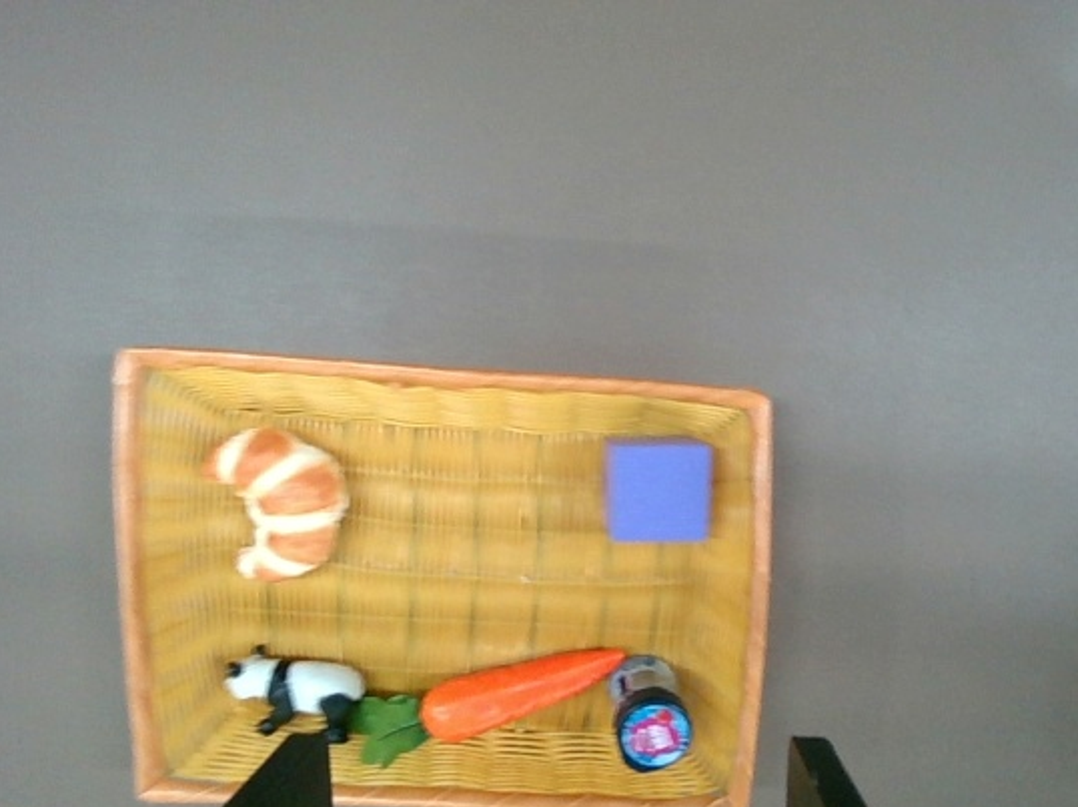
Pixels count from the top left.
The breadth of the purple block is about 2.5 in.
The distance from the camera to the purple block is 19.0 in.
